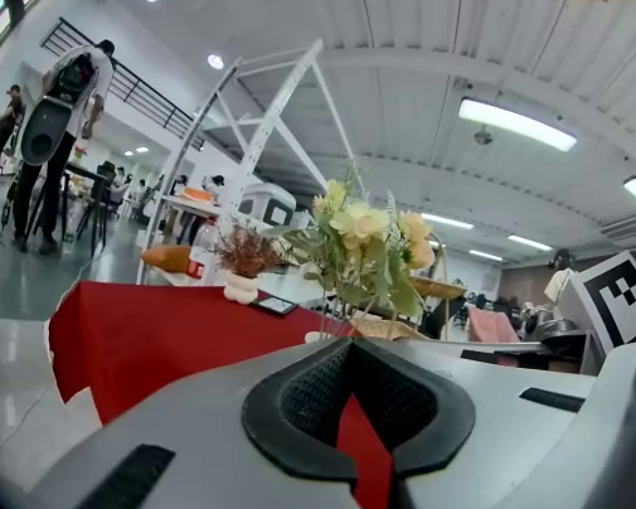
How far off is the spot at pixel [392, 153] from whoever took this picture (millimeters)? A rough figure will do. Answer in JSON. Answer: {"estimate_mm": 2625}
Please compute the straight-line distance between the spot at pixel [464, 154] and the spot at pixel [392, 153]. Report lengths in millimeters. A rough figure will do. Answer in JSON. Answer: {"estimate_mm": 1093}
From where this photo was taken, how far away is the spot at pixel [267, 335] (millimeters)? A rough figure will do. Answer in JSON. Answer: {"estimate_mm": 414}
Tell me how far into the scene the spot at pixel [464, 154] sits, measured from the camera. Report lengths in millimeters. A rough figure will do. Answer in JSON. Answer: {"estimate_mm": 1953}
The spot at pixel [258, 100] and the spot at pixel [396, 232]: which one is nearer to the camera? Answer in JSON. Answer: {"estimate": "spot at pixel [396, 232]"}
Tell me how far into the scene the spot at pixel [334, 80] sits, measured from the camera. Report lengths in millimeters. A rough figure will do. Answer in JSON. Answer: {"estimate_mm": 1632}
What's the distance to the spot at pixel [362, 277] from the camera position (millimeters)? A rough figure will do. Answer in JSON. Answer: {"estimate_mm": 184}
